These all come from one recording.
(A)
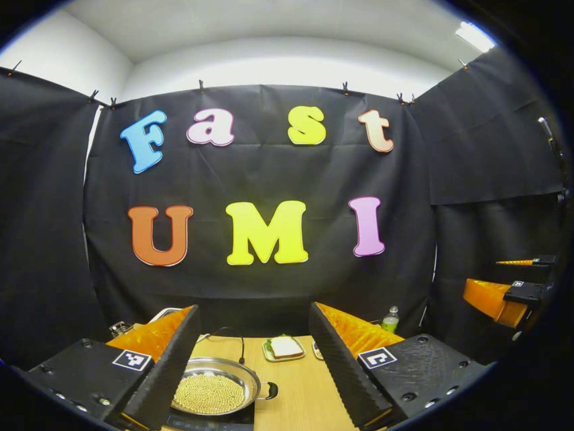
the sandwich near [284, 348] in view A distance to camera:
62.4 centimetres
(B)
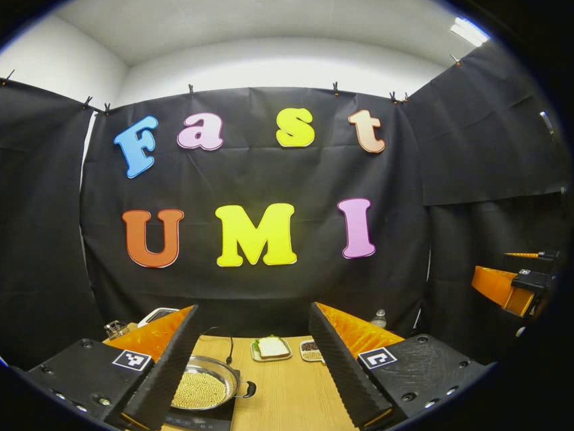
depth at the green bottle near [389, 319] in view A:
59.4 centimetres
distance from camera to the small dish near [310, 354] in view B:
60.7 centimetres
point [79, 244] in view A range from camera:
61.1 centimetres
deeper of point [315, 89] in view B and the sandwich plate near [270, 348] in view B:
Point [315, 89] in view B
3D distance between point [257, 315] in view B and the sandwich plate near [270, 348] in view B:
22.2 centimetres
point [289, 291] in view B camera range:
86.6 centimetres
